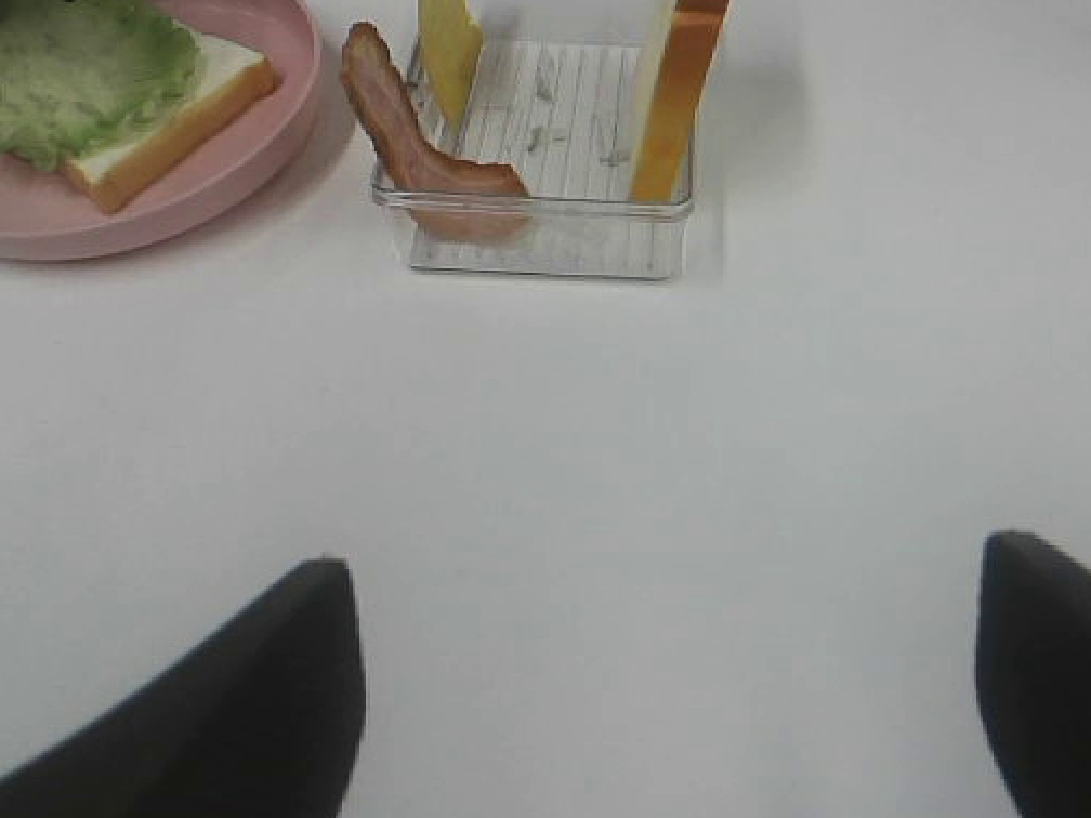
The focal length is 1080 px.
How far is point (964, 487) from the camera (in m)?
0.410
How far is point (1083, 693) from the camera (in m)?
0.096
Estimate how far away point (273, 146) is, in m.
0.487
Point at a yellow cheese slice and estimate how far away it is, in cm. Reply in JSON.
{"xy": [449, 37], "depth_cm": 53.2}
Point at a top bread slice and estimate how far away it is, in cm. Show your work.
Pixel: (237, 76)
Edges: (93, 198), (243, 48)
Span in the image = sqrt((243 - 93)^2 + (198 - 48)^2) = 212 px
Real span: about 10.5 cm
Distance from the camera = focal length * real span / span in the image = 1080 * 10.5 / 212 = 53.5 cm
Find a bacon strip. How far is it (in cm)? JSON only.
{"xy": [377, 91], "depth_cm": 43.9}
